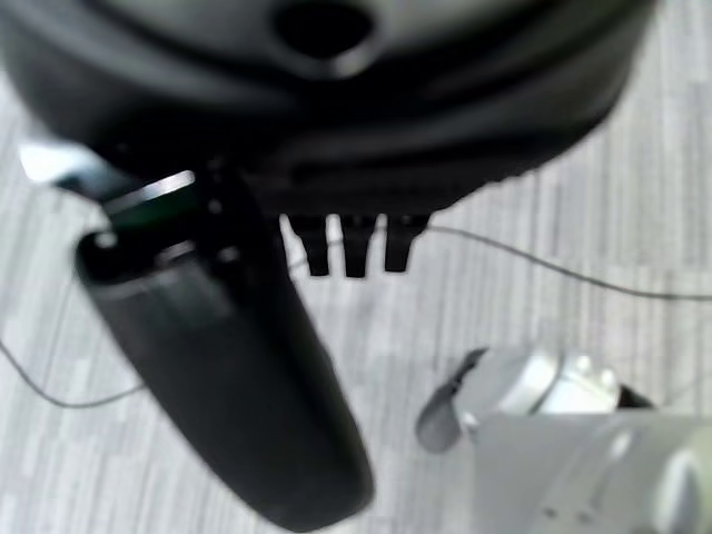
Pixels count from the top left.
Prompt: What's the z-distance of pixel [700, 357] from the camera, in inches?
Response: 22.4

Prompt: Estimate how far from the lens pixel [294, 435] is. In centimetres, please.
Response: 7.9

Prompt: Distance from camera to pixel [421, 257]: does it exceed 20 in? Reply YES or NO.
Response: YES.

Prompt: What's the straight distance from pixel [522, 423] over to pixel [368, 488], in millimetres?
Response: 211

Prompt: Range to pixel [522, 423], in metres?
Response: 0.260

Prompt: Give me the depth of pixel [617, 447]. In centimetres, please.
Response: 16.9

